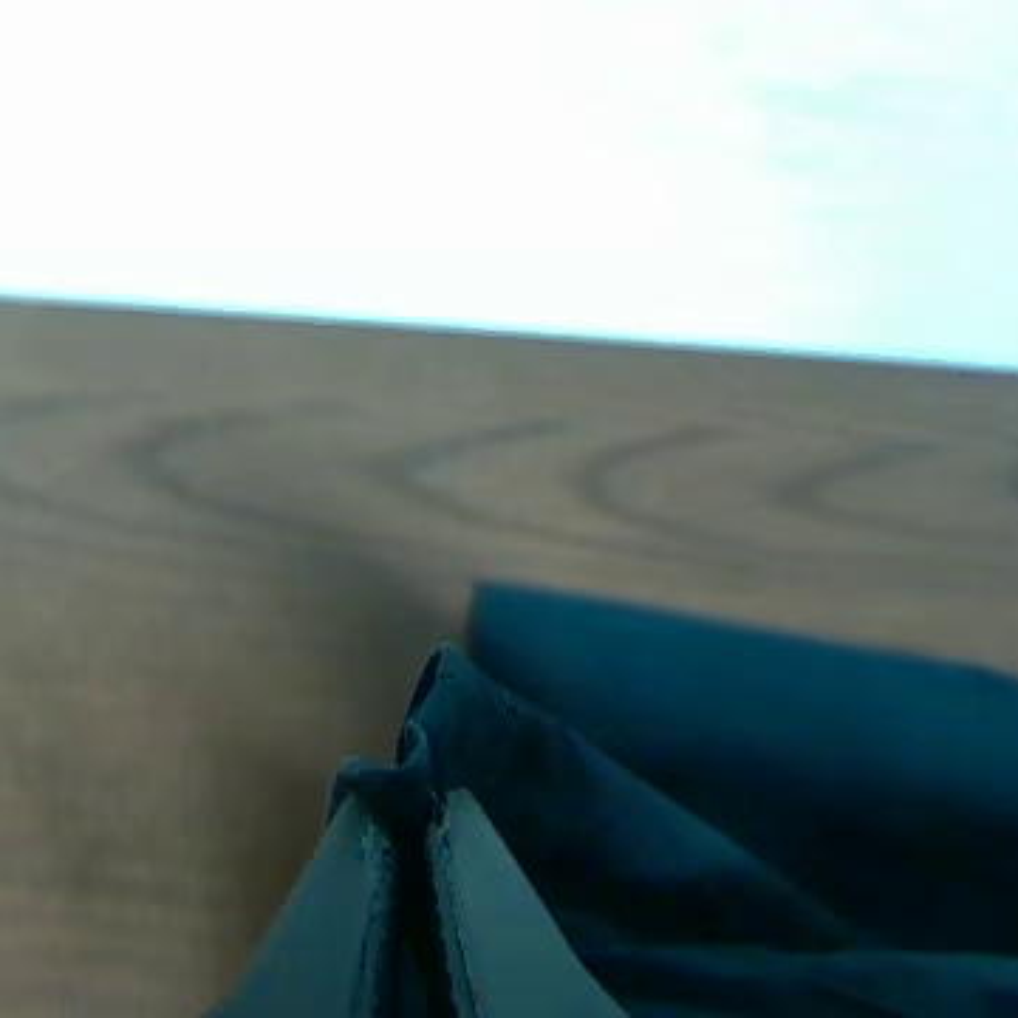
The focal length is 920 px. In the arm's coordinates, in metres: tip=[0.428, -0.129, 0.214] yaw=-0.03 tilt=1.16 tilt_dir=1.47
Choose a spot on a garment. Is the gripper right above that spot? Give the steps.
Garment: pixel (702, 818)
Spot straight below the gripper: below the image
Gap right in the image ≈ 0.144 m
Gap up in the image ≈ 0.092 m
Image right, in the arm's axes = (cos(yaw), sin(yaw)) = (cos(-0.03), sin(-0.03)) = (1.000, -0.030)
Image up, in the arm's axes = (-sin(yaw), cos(yaw)) = (0.030, 1.000)
Move = gap right · image right + gap up · image up = 0.144 · (1.000, -0.030) + 0.092 · (0.030, 1.000) = (0.147, 0.088) m
Target = tip + move = (0.428, -0.129) + (0.147, 0.088) = (0.575, -0.041) m
Distance to move = √(0.147² + 0.088²) = 0.171 m
Lined up (within 0.02 m)? 0.171 ≥ 0.02, so no
